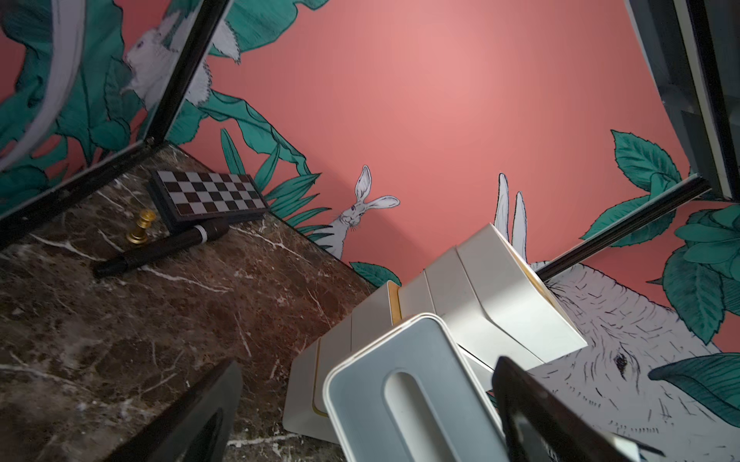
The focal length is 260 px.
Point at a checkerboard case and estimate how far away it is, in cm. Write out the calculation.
Location: (191, 196)
Edges: (155, 203), (255, 187)
Size in pixels = √((255 − 155)² + (203 − 187)²) = 101 px
True size ≈ 23.6 cm
Distance from the camera = focal length × true size ÷ size in pixels = 260 × 23.6 ÷ 101 = 60.8 cm
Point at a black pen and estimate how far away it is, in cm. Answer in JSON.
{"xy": [206, 231], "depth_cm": 53.8}
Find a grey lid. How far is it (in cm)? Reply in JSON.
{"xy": [409, 408], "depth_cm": 22.5}
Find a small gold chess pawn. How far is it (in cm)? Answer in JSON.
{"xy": [137, 236], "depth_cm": 45.6}
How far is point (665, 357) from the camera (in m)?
0.640
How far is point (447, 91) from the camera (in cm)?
65.7
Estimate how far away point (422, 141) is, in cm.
72.3
